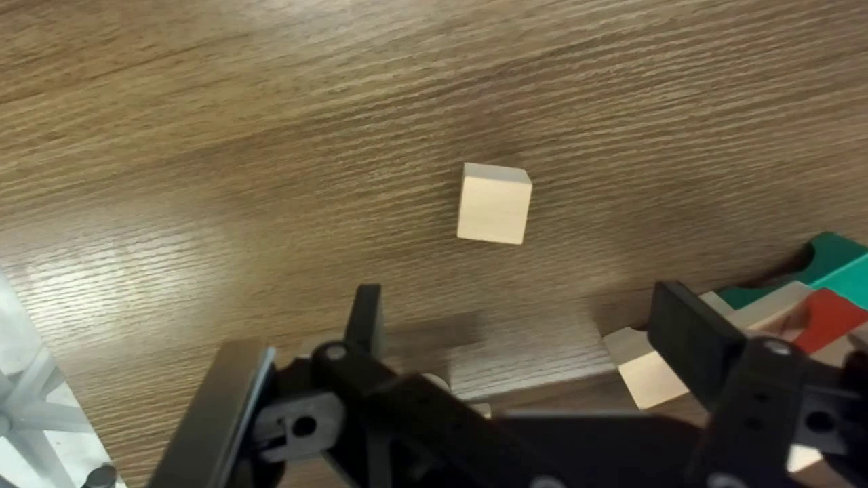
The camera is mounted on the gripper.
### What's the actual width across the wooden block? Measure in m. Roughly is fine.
0.03 m

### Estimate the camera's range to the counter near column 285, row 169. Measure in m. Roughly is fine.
0.26 m

